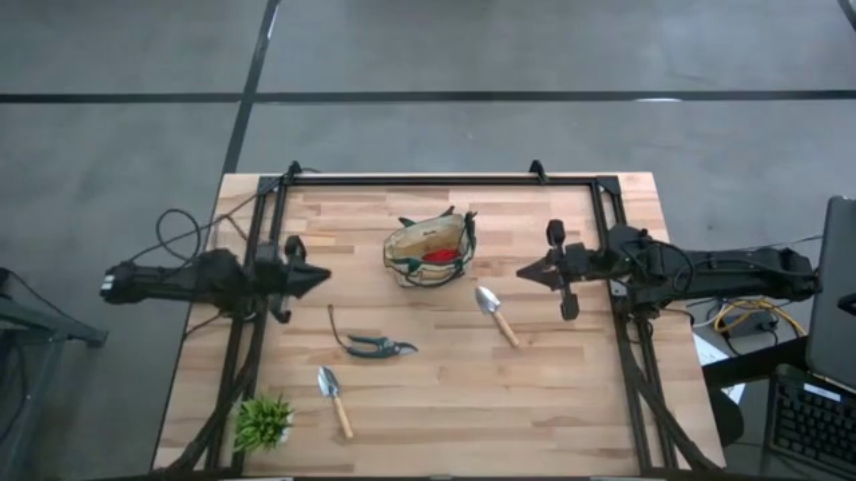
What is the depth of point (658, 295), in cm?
87.9
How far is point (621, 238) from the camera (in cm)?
72.4
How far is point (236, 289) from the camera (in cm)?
82.2
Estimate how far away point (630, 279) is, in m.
0.94
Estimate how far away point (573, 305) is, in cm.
76.3
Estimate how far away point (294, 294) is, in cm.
82.0
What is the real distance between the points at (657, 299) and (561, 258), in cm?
24.9
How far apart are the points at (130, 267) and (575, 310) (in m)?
0.86
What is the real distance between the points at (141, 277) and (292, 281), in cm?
31.1
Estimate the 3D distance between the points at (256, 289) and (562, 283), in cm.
58.5
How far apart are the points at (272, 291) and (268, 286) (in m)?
0.02
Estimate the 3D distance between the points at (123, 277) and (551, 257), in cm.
83.4
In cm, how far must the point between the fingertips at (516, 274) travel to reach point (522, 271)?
1.2
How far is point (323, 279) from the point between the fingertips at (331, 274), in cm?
1.8
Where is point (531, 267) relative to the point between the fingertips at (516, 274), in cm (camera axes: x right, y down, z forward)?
2.6, -1.4, -1.0
